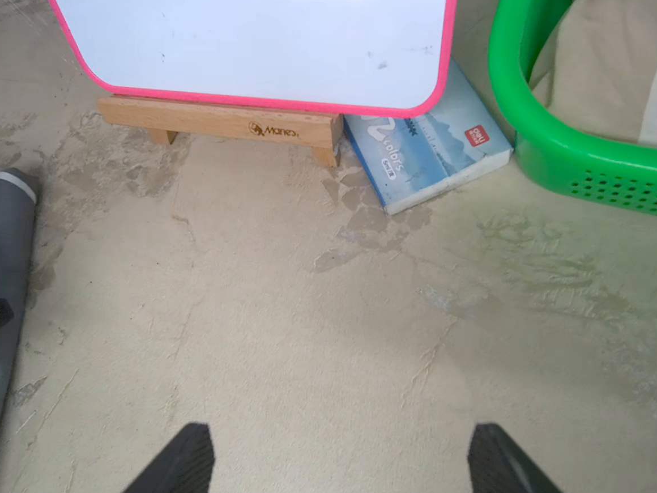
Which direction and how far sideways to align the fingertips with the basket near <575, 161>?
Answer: right by 0.111 m
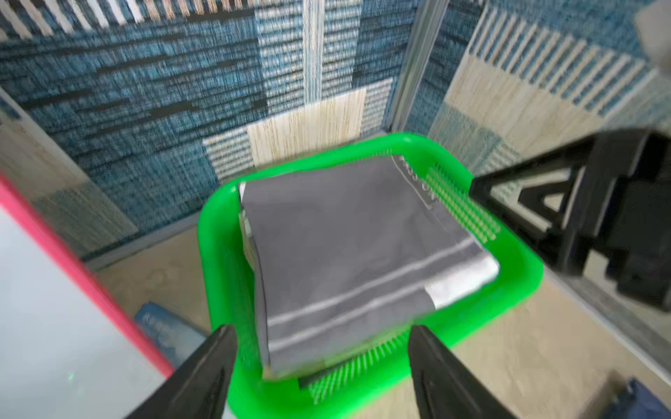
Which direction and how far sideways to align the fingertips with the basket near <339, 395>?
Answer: right by 0.012 m
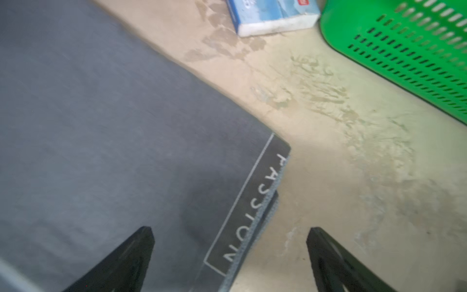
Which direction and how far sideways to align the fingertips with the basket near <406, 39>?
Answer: right by 0.162 m
